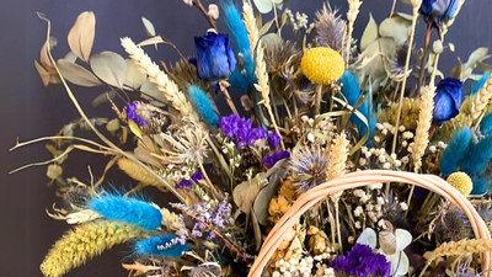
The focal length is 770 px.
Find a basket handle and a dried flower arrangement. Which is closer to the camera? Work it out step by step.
Basket handle: pixel (342, 186), depth ≈ 49.6 cm
Dried flower arrangement: pixel (314, 142), depth ≈ 55.5 cm
Comparison: 49.6 < 55.5
Closer to the camera: basket handle
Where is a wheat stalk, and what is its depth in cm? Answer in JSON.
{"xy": [416, 8], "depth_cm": 56.7}
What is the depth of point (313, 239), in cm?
56.5
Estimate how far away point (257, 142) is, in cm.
56.4
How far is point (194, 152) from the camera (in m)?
0.55
